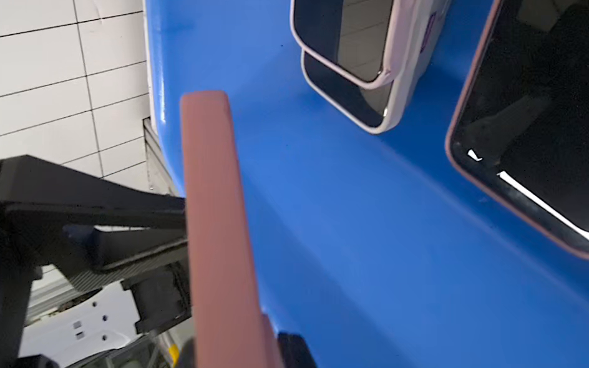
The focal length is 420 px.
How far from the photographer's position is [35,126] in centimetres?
62.5

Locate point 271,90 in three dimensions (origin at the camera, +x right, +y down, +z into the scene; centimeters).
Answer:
(-1.8, -6.2, 29.0)

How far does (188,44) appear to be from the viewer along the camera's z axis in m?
0.243

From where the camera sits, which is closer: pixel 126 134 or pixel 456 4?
pixel 456 4

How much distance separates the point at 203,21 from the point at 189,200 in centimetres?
18.8

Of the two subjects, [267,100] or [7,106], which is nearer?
[267,100]

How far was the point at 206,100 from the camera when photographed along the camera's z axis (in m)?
0.090

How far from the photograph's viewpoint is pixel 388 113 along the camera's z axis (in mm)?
222

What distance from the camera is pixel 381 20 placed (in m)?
0.189

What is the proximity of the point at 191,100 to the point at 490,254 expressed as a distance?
0.185m

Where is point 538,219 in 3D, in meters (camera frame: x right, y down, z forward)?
(0.100, 0.012, 0.191)

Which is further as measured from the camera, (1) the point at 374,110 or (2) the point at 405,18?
(1) the point at 374,110

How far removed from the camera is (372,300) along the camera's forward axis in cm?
21.2

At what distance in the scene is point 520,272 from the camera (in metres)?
0.219

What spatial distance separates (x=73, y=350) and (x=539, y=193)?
1.437 feet

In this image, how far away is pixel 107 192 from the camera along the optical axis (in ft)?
0.402

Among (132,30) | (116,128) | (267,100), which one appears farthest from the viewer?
(116,128)

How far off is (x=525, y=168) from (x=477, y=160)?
0.068 feet

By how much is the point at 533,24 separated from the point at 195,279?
0.507ft

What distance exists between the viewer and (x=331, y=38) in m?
0.215

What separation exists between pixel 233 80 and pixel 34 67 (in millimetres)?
471

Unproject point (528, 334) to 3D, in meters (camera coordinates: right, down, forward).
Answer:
(0.097, 0.057, 0.200)

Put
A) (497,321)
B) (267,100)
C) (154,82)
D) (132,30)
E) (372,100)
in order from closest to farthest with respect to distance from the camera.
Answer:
1. (497,321)
2. (372,100)
3. (154,82)
4. (267,100)
5. (132,30)
